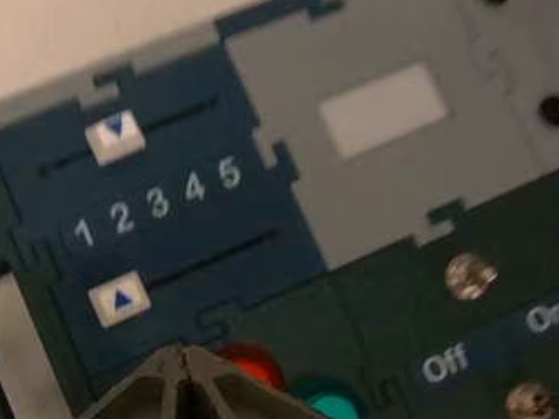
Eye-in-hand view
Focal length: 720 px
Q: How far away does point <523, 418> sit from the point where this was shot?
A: It's about 0.288 metres away.
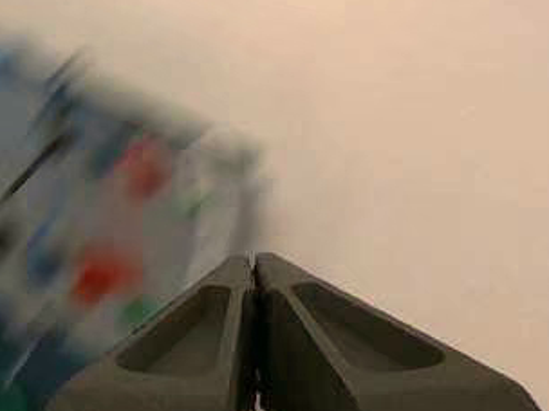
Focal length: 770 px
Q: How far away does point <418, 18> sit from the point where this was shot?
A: It's about 0.479 metres away.
